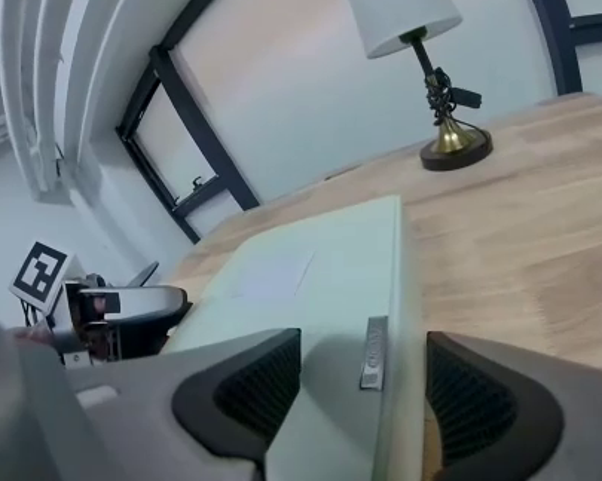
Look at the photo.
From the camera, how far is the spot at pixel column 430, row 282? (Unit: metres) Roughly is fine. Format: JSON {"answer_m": 0.16}
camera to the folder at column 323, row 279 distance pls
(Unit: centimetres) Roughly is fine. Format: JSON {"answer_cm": 13}
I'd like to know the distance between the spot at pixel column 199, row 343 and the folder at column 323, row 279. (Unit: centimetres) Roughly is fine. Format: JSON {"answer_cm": 10}
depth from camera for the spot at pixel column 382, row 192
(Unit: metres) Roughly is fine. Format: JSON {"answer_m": 0.35}
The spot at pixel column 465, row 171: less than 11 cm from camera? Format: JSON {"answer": false}
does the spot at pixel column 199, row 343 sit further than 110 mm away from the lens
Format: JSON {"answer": true}
